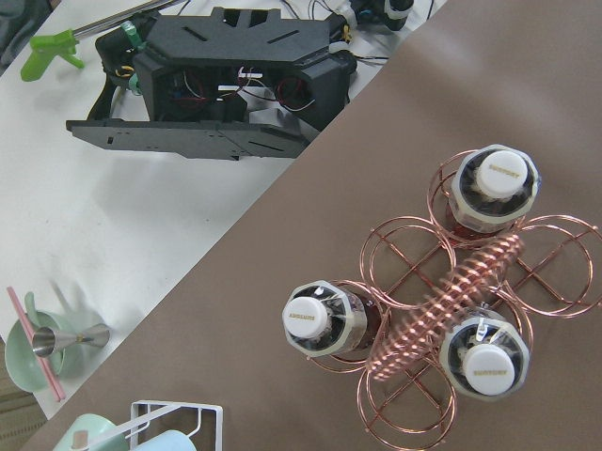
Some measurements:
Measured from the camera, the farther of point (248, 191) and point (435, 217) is point (248, 191).
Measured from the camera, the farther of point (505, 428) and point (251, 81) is point (251, 81).
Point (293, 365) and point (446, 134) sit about 34.1 centimetres from each other.
